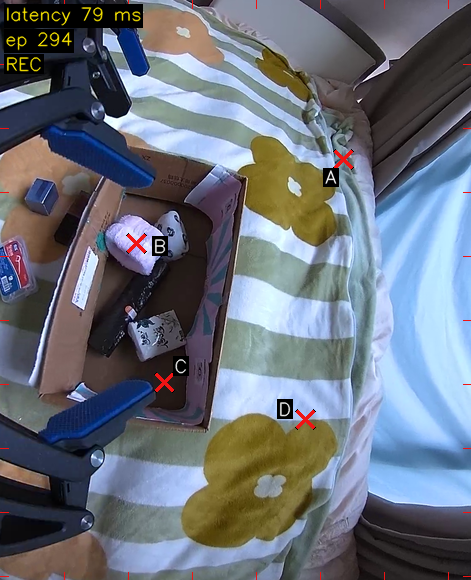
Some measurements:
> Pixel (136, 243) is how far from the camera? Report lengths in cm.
30.4
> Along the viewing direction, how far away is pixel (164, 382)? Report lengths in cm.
31.2
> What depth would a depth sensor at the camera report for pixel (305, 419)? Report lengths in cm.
37.6
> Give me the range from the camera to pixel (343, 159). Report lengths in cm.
68.6
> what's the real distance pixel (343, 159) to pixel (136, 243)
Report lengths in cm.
70.4
